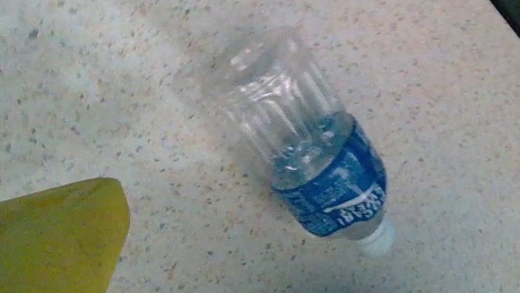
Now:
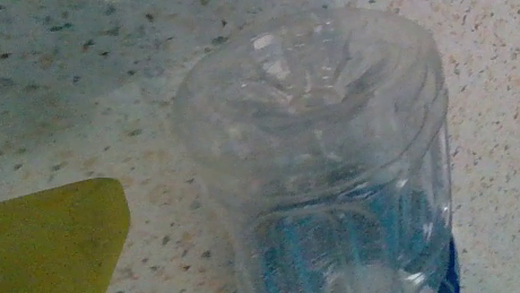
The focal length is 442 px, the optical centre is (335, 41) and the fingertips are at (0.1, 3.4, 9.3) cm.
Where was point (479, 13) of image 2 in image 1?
[354, 12]
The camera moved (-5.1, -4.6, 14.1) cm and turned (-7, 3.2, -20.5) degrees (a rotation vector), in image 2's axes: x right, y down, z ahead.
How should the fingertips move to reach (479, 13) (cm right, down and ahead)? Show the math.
In image 1: (354, 12)
Lens distortion: small
With the camera's turn undone = (354, 12) rotated by (7, -3.2, 20.5) degrees = (349, -37)
Parallax in x = 349 - 479 = -130 px
Pixels from centre = 349 - 335 = 14 px
Depth = (focal length · move right - pixels from centre · move ahead) / parallax = (442 · (-5.1) - 14 · 14.1) / (-130) = (-2254.2 - 197.4) / (-130) = -2451.6 / (-130) = 18.9 cm
Right of the camera = (x - centre x) · depth / focal length = (479 - 335) · 18.9 / 442 = 6.2 cm
Down from the camera = (y - centre y) · depth / focal length = (13 - 41) · 18.9 / 442 = -1.2 cm
From the fingertips = (right, down, depth) - fingertips = (6.2, -1.2, 18.9) - (0.1, 3.4, 9.3) = (6.1, -4.6, 9.6) cm
Between the fingers? no
